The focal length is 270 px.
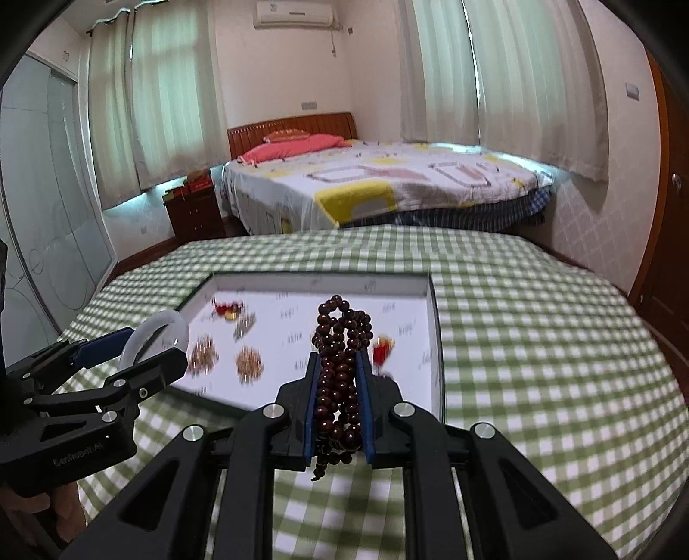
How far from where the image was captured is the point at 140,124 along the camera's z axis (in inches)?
56.67

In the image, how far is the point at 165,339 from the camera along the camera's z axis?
15.0cm

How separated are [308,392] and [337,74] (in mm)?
3226

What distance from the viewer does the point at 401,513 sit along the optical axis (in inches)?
5.30

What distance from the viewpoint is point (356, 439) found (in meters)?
0.09

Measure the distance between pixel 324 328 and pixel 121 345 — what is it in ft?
0.53

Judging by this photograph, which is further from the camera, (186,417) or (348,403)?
(186,417)

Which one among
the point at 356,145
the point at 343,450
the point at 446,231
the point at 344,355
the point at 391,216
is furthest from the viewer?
the point at 356,145

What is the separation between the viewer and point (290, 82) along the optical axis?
2.03 metres

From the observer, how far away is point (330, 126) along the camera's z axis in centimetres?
241.5

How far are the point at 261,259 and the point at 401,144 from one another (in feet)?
6.33

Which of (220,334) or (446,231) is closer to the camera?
(220,334)

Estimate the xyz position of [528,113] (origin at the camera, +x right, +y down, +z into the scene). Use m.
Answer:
(1.071, -1.015, 0.907)

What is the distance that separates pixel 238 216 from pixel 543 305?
1.92 meters

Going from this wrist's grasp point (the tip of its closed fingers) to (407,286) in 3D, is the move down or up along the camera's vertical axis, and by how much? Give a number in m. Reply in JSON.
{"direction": "up", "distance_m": 0.048}

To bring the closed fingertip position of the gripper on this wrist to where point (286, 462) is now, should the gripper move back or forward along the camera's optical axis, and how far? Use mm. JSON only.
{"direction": "back", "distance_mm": 67}

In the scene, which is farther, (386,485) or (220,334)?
(220,334)

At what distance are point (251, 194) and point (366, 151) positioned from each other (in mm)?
807

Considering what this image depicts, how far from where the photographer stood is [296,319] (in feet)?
1.07

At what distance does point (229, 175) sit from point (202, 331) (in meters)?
1.89

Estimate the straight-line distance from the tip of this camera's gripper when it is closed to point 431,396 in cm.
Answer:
13.0

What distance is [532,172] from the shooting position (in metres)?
1.04

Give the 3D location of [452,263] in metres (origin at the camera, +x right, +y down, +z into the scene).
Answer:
(0.183, -0.051, 0.387)

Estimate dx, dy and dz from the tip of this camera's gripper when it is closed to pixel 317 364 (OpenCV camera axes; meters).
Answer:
(-0.009, -0.008, -0.022)

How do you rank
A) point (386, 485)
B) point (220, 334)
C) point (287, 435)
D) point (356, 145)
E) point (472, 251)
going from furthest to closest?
point (356, 145) → point (472, 251) → point (220, 334) → point (386, 485) → point (287, 435)

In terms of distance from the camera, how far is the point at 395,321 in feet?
0.99

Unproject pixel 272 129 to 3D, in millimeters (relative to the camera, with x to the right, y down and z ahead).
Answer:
(-625, -1627, 2165)
